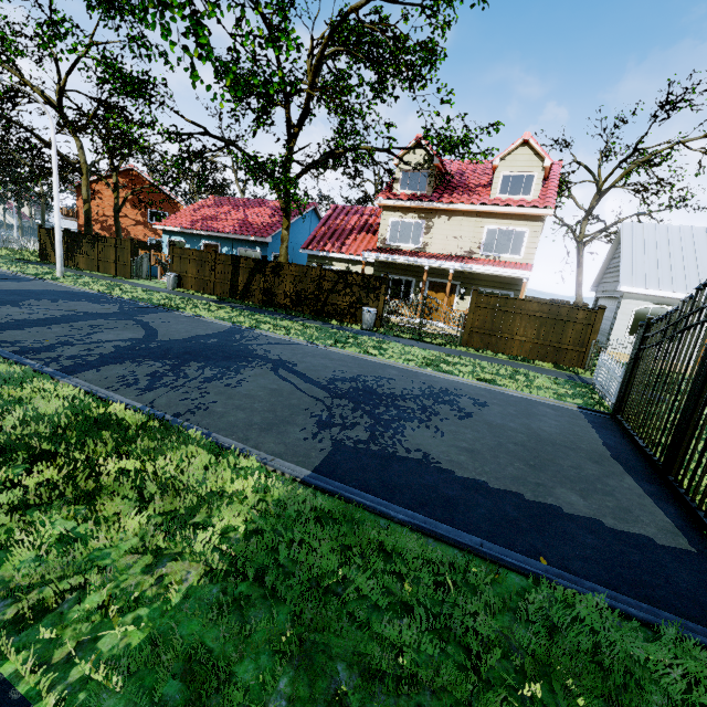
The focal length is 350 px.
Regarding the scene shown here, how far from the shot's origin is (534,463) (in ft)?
19.2

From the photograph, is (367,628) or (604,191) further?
(604,191)

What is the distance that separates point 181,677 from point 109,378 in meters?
6.21

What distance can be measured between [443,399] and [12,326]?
11.4m

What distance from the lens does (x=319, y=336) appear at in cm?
1351

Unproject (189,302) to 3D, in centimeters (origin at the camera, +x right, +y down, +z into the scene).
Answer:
(-783, -245, 1688)

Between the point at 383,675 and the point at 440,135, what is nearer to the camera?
the point at 383,675

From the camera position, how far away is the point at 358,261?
21.3m

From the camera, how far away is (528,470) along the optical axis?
560cm

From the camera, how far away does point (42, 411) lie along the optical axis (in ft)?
16.8

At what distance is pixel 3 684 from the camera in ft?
6.61

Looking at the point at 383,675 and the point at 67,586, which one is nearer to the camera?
the point at 383,675

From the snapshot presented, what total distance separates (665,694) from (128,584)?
3995 mm

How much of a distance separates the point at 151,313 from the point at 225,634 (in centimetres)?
1372

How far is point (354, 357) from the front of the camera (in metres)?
11.4

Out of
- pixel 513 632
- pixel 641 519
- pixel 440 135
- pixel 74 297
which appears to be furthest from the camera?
pixel 440 135

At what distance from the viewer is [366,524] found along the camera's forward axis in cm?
390

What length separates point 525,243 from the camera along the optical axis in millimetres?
16812

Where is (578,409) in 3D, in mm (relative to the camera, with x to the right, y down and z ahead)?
(5882, 1460, 9250)

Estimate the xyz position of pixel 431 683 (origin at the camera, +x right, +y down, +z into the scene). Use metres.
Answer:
(0.52, 2.19, 2.34)

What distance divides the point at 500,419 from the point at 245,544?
19.9ft

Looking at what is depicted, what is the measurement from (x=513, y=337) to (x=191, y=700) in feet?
46.8

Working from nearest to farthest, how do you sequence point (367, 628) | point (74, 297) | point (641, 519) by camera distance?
1. point (367, 628)
2. point (641, 519)
3. point (74, 297)
